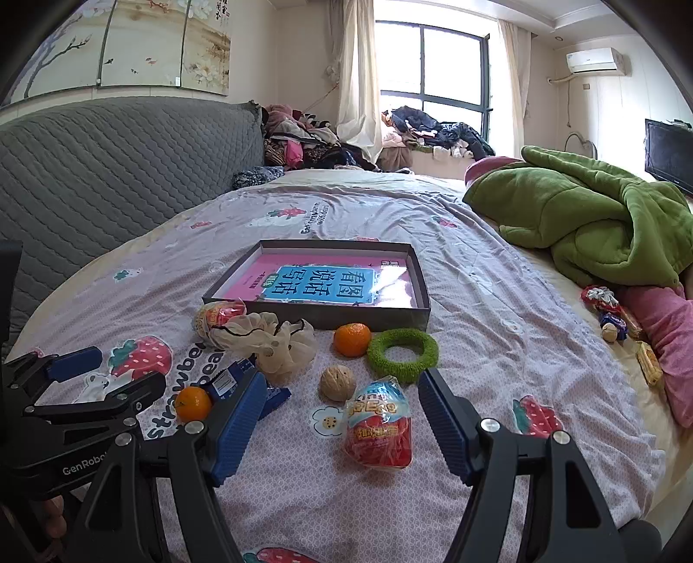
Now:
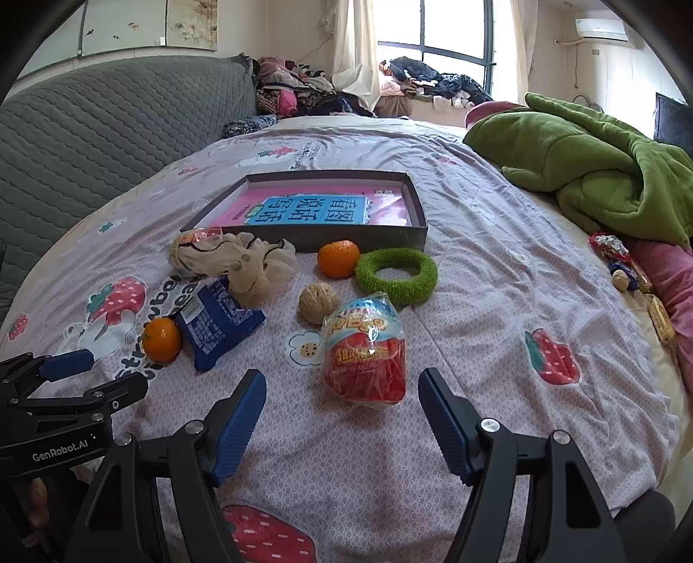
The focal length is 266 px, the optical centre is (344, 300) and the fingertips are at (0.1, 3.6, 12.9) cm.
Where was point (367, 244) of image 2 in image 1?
[376, 322]
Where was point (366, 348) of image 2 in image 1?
[381, 428]
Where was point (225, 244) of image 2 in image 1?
[257, 331]
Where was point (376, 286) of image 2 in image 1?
[386, 367]
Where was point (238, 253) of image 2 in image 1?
[268, 339]
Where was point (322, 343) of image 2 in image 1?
[343, 420]
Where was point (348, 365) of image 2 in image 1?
[367, 440]
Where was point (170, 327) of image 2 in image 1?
[202, 396]
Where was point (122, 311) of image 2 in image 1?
[149, 371]
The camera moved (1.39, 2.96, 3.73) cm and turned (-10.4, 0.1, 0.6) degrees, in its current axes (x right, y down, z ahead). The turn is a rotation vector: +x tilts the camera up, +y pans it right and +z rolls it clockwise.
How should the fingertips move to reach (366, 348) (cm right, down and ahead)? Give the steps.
Same point in image 1: (381, 428)
Lens distortion: too large to triangulate
Estimated depth ≈ 14.0 cm
Right of the camera = (x - centre x) * depth / focal length = (366 - 344) * 14.0 / 266 = 1.2 cm
Down from the camera = (y - centre y) * depth / focal length = (348 - 300) * 14.0 / 266 = 2.5 cm
From the fingertips = (right, down, depth) - fingertips = (1.2, 2.5, 14.0) - (0.1, 3.6, 12.9) = (1.1, -1.1, 1.1) cm
Between the fingers? maybe
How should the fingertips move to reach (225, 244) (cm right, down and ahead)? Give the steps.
Same point in image 1: (257, 331)
Lens distortion: too large to triangulate
Estimated depth ≈ 18.3 cm
Right of the camera ≈ -9.0 cm
Down from the camera ≈ -4.3 cm
From the fingertips = (right, down, depth) - fingertips = (-9.0, -4.3, 18.3) - (0.1, 3.6, 12.9) = (-9.1, -7.9, 5.4) cm
Between the fingers? no
